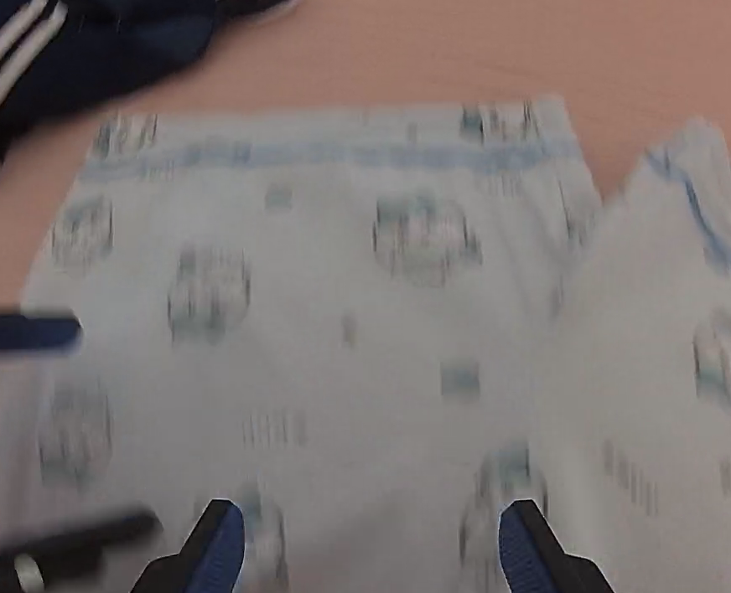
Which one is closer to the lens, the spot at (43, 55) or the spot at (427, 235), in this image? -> spot at (427, 235)
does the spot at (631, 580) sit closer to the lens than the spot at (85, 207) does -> yes
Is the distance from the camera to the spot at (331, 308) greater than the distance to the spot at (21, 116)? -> no
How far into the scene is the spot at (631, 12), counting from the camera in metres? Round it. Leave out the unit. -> 0.28
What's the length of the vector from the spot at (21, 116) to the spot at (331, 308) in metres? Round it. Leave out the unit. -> 0.30
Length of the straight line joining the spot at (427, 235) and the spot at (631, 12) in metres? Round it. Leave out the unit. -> 0.25
